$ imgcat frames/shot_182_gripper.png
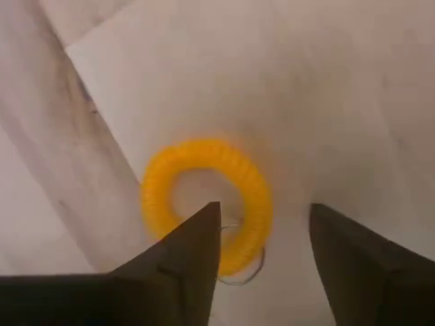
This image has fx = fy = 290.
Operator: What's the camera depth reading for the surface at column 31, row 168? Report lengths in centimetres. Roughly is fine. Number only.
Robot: 14
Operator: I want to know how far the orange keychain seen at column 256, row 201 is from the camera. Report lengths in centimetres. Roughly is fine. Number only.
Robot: 11
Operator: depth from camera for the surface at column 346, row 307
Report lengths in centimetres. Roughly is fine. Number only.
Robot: 8
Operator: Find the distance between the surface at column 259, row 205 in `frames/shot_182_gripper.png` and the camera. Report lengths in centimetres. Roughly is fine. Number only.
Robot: 11
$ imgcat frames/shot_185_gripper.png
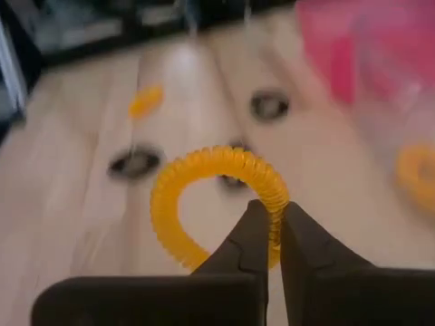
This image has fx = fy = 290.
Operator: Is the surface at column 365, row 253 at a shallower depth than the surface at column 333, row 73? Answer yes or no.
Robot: yes
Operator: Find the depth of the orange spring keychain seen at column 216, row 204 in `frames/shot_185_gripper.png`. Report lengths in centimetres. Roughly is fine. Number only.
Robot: 28
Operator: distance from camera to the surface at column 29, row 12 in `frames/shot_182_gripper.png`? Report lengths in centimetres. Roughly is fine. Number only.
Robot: 11
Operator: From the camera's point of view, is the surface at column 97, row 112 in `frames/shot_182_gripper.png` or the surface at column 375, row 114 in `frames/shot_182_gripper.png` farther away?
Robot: surface at column 97, row 112 in `frames/shot_182_gripper.png`
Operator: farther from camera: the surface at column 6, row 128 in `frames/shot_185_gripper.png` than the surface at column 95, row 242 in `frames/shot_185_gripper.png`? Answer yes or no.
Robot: yes
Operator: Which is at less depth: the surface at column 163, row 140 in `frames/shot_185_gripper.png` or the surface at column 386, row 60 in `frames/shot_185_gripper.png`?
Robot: surface at column 386, row 60 in `frames/shot_185_gripper.png`
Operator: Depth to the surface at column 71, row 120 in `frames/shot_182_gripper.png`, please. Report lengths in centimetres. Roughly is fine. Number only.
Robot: 12
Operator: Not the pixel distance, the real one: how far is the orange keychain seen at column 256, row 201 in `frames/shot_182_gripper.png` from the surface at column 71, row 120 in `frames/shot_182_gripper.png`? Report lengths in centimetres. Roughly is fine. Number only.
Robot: 8
